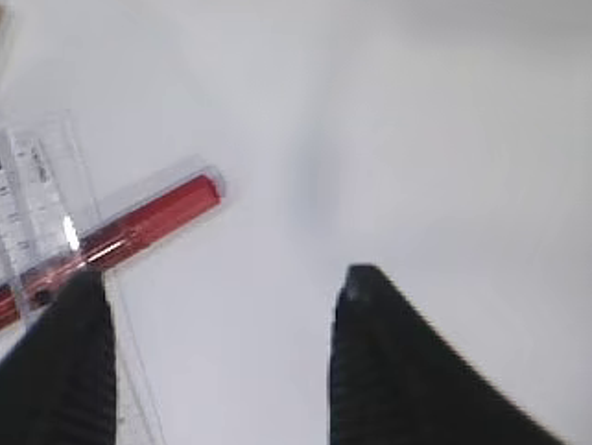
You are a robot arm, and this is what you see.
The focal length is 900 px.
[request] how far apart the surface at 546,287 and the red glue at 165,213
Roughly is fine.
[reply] Approximately 13 cm
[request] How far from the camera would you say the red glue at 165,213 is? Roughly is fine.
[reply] Approximately 31 cm
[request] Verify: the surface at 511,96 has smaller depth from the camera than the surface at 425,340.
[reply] No
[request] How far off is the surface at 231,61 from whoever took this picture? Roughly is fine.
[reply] Approximately 32 cm
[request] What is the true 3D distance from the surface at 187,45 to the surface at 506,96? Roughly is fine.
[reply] Approximately 11 cm
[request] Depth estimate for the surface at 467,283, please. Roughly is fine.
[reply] Approximately 32 cm
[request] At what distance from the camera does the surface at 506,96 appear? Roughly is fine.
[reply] Approximately 31 cm
